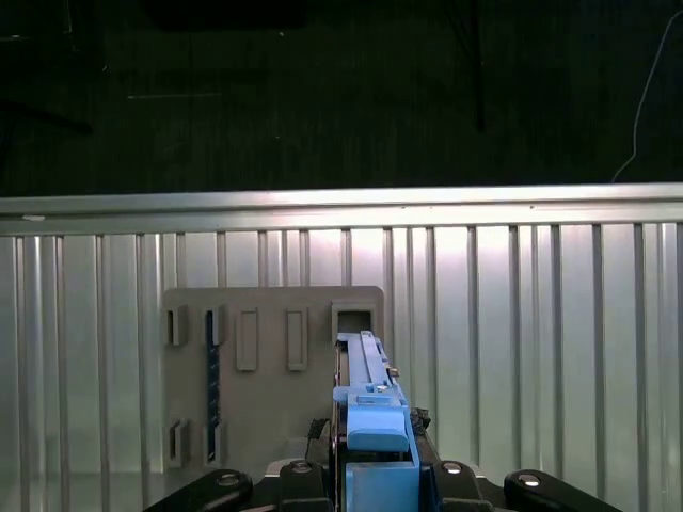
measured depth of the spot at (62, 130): 1206 mm.
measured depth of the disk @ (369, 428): 130 mm.
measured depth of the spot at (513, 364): 400 mm.
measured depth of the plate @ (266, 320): 392 mm.
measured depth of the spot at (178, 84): 1204 mm.
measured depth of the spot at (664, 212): 397 mm.
